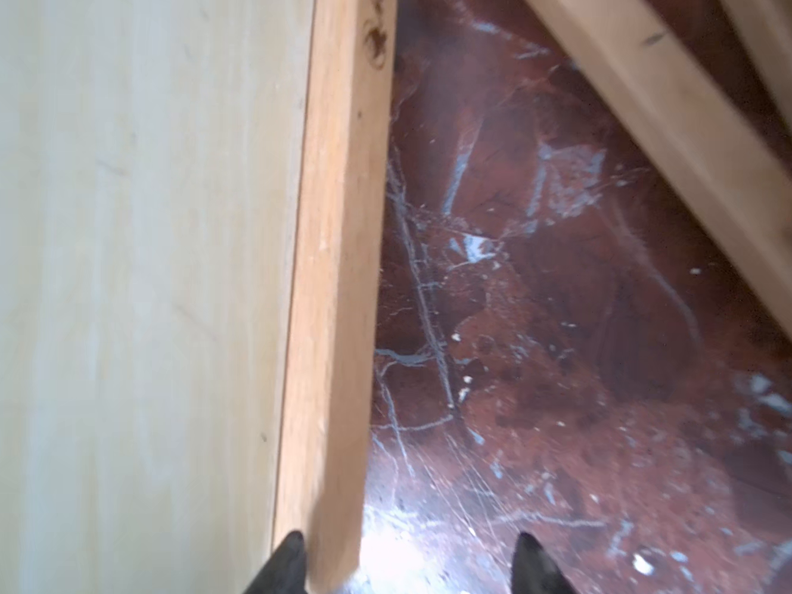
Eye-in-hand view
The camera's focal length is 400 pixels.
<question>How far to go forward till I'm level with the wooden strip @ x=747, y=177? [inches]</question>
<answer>2.4</answer>
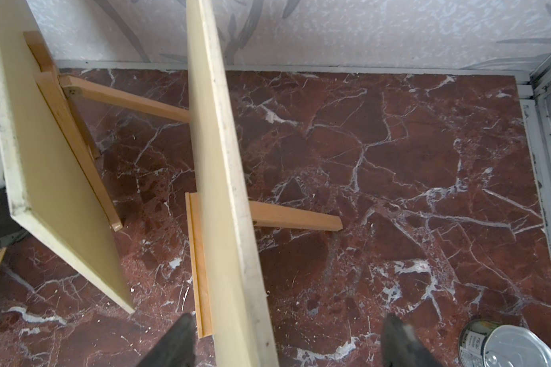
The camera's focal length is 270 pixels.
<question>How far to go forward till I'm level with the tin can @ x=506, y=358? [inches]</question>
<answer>4.9</answer>
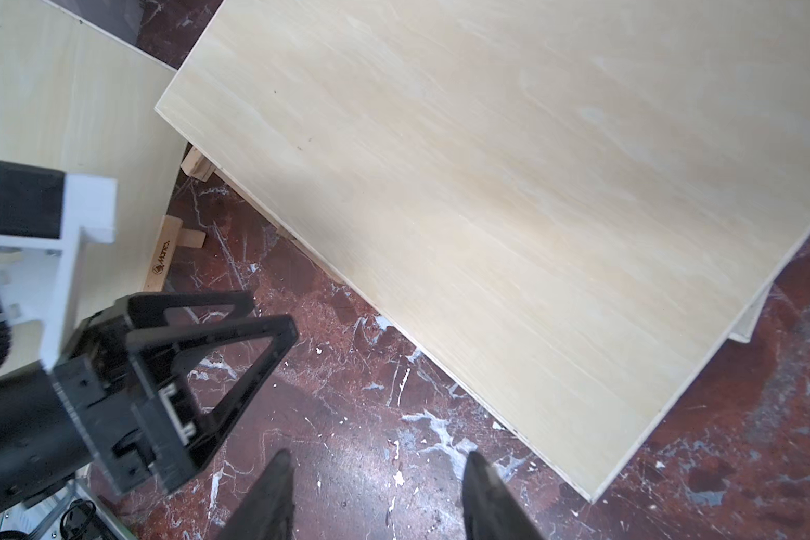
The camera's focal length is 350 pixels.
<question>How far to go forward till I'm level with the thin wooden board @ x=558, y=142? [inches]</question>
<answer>7.1</answer>
